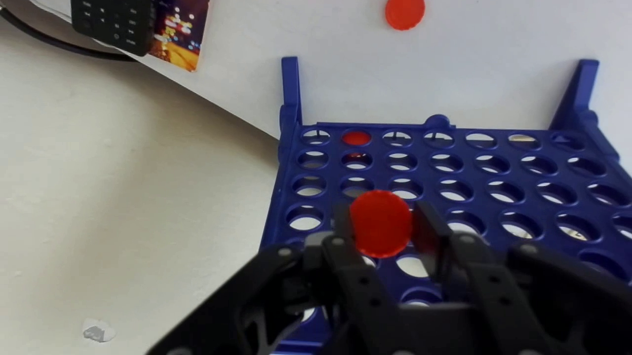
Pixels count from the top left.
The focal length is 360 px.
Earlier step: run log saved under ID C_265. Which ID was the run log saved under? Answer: The run log was saved under C_265.
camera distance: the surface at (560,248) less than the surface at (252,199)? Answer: Yes
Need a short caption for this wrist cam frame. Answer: Robot gripper over a tabletop game
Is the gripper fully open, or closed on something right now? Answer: It's closed on a red disc.
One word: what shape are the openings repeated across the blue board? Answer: Round
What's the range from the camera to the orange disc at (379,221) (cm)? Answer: 16.3
